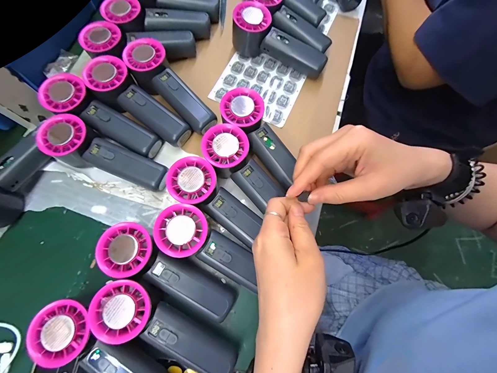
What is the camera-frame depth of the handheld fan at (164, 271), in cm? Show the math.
Edge pixels: (98, 239), (235, 299)
Physical size across the view ≈ 16.7 cm
Size in the image = √((235 − 98)² + (299 − 239)²) = 150 px
Focal length ≈ 230 px
Depth = focal length × physical size ÷ size in the image = 230 × 16.7 ÷ 150 = 25.6 cm
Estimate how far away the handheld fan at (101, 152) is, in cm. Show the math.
Edge pixels: (37, 127), (165, 184)
Physical size across the view ≈ 18.4 cm
Size in the image = √((165 − 37)² + (184 − 127)²) = 140 px
Depth = focal length × physical size ÷ size in the image = 230 × 18.4 ÷ 140 = 30.2 cm
